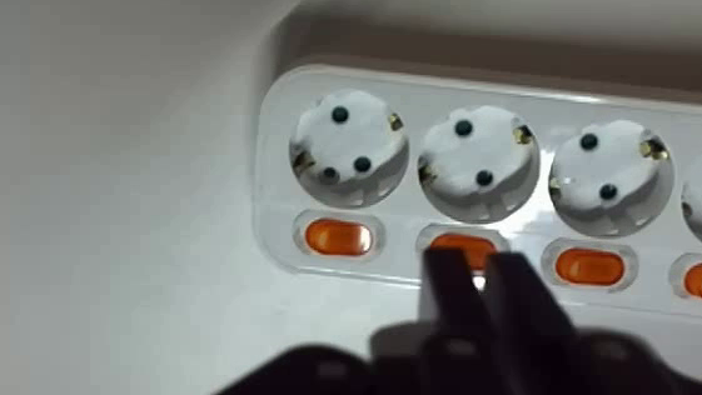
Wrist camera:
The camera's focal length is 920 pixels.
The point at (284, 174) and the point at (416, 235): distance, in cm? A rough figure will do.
5 centimeters or so.

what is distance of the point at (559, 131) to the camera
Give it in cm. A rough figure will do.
Close to 29 centimeters.

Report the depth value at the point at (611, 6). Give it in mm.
Roughly 327 millimeters from the viewpoint.

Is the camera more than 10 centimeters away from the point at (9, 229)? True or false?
true

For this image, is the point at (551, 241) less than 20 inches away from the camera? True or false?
true

